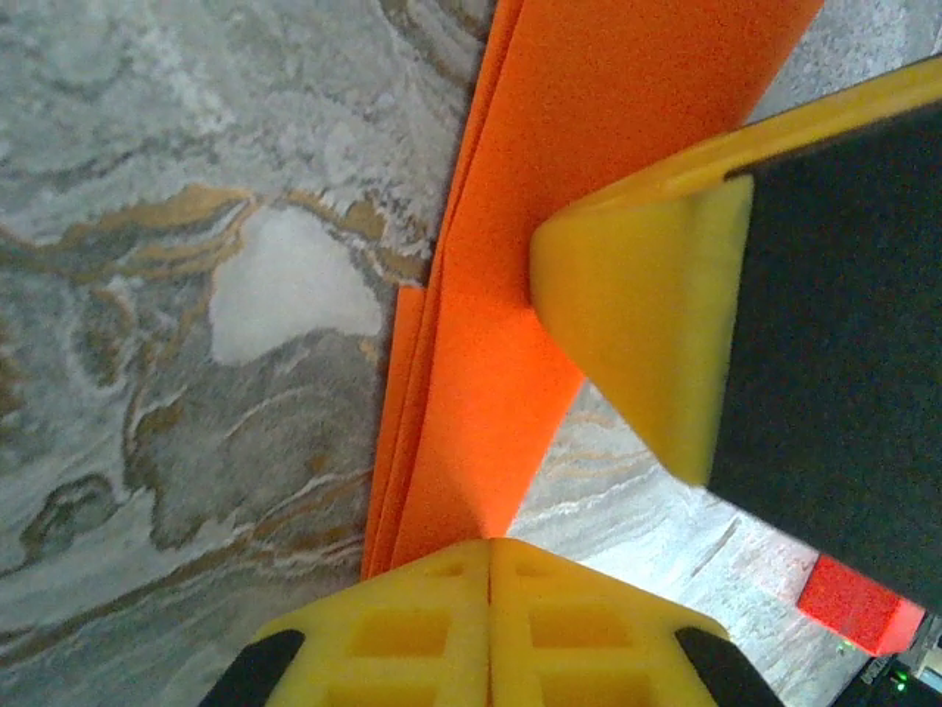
[INFO] alignment offset from the gripper axis to the red block: right by 141 millimetres, down by 111 millimetres
[INFO] jaw tips to the red block forward along the tool axis: 91 millimetres
